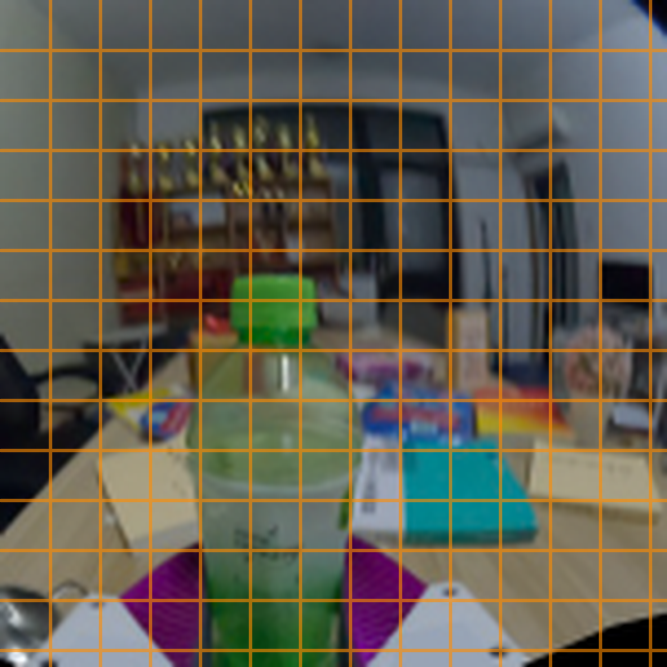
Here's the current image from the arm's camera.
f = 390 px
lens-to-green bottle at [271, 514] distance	0.3 feet
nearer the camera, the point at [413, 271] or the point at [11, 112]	the point at [11, 112]
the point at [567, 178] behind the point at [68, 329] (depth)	2.2 feet
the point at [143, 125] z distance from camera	9.3 feet
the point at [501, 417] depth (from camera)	1.7 feet
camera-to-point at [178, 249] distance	9.4 feet
